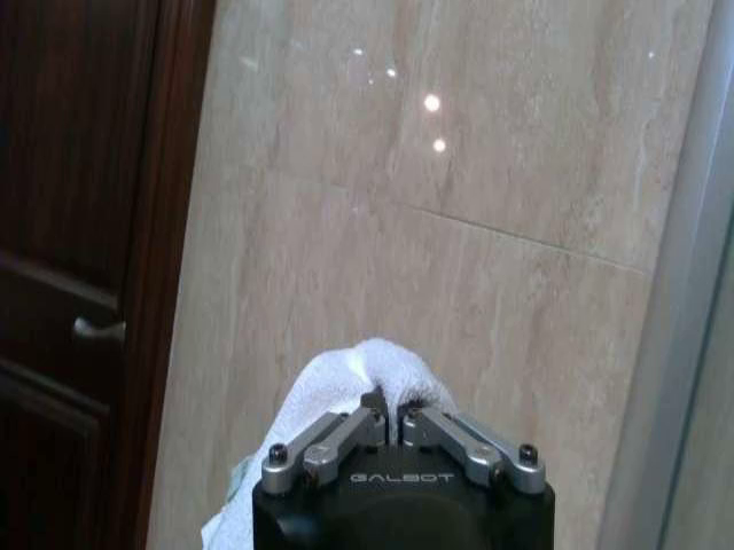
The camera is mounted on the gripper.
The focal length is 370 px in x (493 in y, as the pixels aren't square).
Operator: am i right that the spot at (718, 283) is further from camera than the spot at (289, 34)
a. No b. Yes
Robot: a.
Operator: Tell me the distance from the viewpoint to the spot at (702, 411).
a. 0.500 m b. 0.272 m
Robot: b.
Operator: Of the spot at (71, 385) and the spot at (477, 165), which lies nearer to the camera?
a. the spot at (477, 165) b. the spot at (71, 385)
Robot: a.
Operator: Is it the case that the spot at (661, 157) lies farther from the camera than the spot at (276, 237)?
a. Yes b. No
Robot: b.
